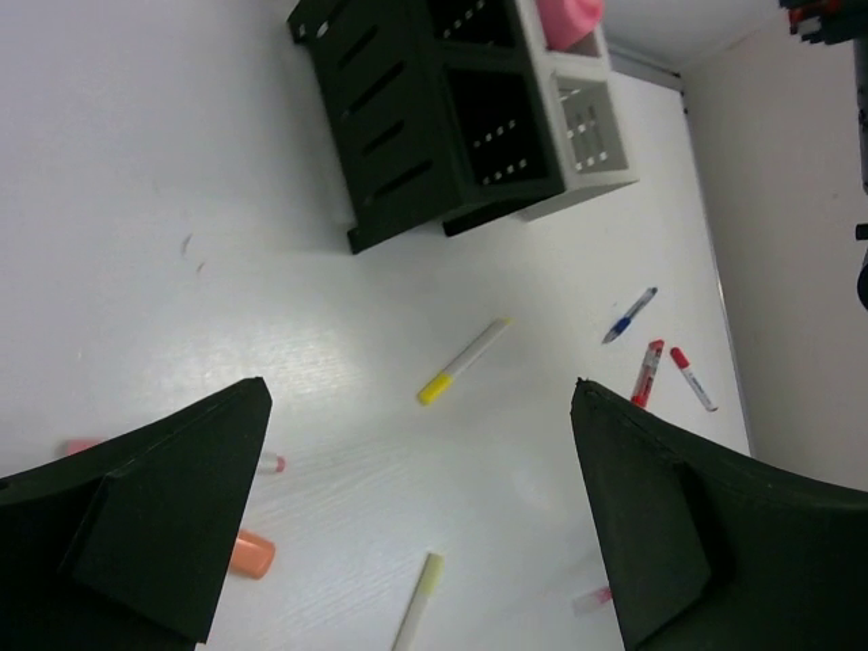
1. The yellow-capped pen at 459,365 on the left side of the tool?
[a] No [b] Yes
a
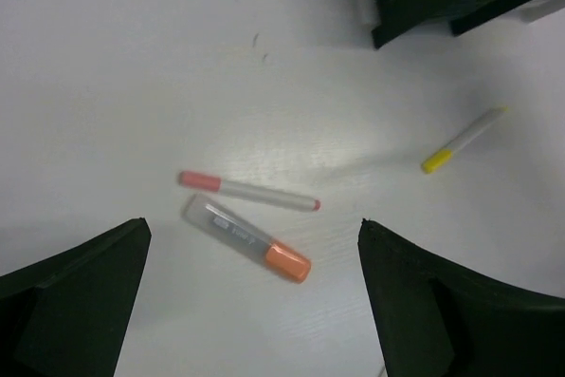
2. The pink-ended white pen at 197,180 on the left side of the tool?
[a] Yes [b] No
a
